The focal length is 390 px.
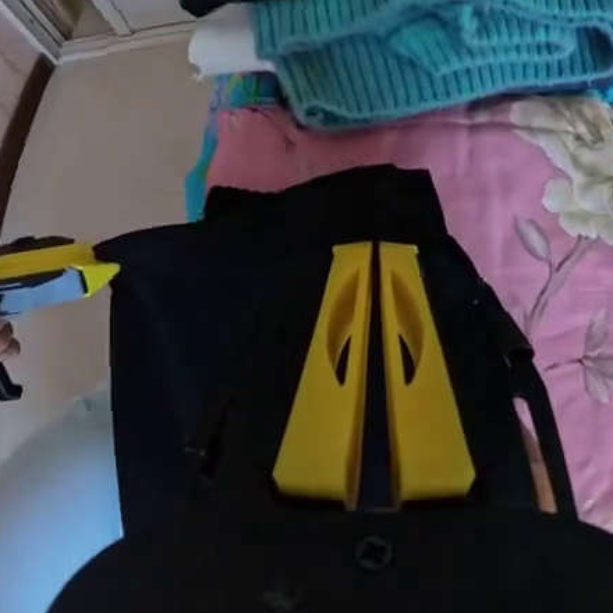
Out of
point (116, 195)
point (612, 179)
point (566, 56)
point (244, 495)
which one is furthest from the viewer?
point (116, 195)

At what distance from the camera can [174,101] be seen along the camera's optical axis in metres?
1.026

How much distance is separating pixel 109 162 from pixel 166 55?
0.392m

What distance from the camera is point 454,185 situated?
0.267 metres

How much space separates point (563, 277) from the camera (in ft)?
0.833

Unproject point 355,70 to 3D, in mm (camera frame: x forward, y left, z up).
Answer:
(215, -27, 148)

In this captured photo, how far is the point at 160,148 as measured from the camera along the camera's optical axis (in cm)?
101.3

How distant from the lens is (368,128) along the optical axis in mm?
286

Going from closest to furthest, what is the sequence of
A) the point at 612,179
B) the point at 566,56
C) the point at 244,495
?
the point at 244,495 < the point at 566,56 < the point at 612,179

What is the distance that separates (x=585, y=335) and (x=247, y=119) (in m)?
0.338

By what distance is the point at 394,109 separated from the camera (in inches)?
8.90

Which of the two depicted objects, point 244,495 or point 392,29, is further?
point 392,29

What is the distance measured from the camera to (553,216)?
257 millimetres

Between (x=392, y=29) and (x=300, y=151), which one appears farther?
(x=300, y=151)

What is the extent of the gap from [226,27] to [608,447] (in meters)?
0.442

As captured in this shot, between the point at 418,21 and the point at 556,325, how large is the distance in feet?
0.769

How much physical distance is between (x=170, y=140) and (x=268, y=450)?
3.691 ft

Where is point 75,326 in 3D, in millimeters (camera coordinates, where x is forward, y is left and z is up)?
(990, 629, -71)

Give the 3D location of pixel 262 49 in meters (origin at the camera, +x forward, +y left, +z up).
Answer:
(0.207, 0.033, 0.154)

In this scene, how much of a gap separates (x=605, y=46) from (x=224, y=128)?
12.31 inches

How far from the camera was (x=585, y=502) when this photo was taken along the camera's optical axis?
9.20 inches

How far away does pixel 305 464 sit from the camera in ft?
0.218

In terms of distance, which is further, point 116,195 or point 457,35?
point 116,195
